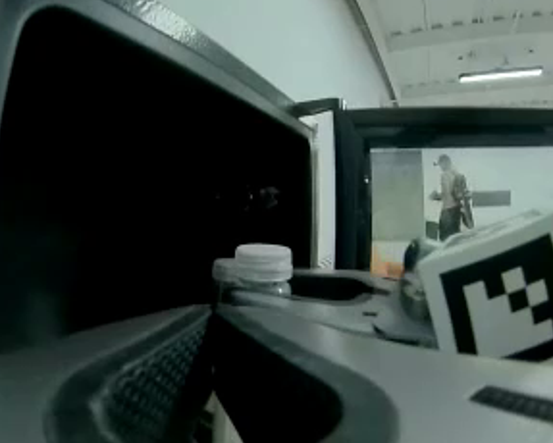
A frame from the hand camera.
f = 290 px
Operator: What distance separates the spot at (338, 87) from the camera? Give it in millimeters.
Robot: about 1767 millimeters
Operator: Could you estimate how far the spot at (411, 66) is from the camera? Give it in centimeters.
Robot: about 363.5 centimeters
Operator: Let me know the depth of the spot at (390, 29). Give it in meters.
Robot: about 2.936 meters
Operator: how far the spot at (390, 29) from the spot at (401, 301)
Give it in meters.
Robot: about 3.777 meters
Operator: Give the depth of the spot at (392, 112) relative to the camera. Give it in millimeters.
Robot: about 323 millimeters
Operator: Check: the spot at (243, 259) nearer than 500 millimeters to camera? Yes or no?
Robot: yes
